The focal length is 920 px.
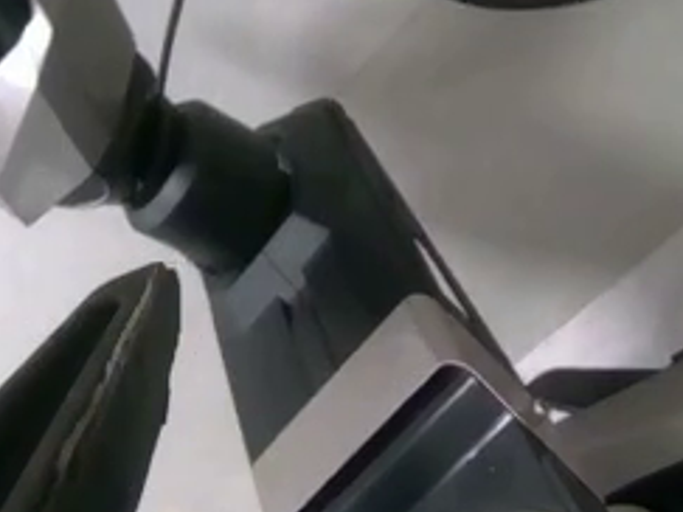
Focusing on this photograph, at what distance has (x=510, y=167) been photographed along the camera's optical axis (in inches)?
32.21

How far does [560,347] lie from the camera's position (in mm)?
969

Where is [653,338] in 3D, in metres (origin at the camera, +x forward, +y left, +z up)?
(0.889, -0.312, -0.083)

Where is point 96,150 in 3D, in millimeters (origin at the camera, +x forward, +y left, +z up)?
(427, 106, 46)

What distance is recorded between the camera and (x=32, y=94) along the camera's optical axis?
394 mm

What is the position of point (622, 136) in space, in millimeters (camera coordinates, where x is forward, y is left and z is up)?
(831, -259, 111)

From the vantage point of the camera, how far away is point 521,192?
2.760 ft

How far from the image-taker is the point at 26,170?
1.366 ft

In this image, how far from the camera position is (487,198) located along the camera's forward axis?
836 millimetres

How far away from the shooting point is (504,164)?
32.19 inches

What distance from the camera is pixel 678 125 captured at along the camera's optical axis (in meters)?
0.840

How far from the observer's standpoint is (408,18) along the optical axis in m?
0.706
